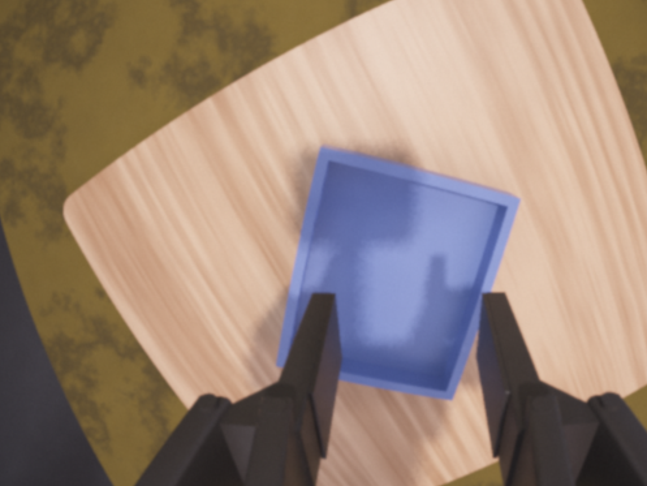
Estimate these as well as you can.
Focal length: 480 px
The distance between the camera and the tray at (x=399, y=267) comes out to 23.7 cm.
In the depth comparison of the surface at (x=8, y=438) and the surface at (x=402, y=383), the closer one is the surface at (x=402, y=383).
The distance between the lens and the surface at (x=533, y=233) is 22.9 cm.
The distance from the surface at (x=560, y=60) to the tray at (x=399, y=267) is 13.3 cm.
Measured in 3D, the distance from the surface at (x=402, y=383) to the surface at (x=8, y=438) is 172.8 cm.
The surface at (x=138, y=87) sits 23.0 cm from the camera.
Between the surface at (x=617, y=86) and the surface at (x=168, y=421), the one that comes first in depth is the surface at (x=617, y=86).
